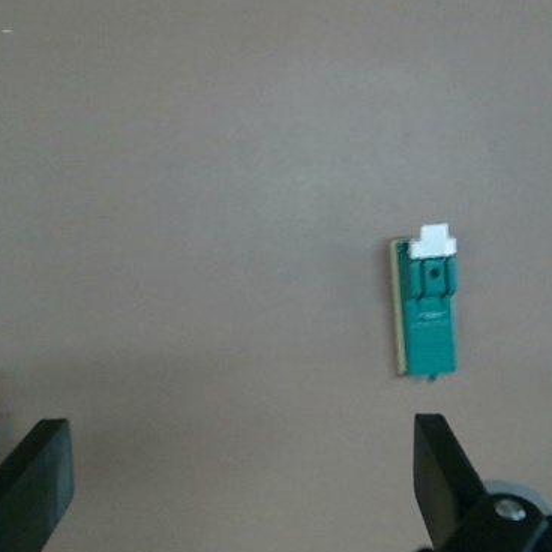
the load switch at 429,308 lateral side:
right
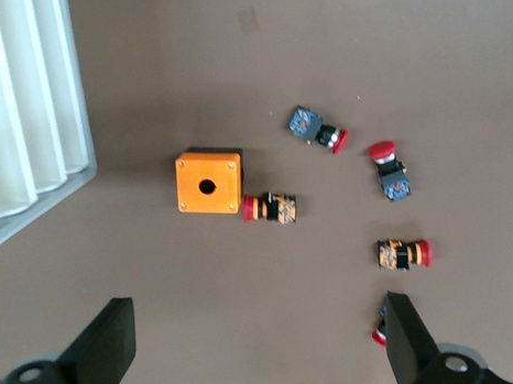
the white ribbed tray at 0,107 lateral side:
left
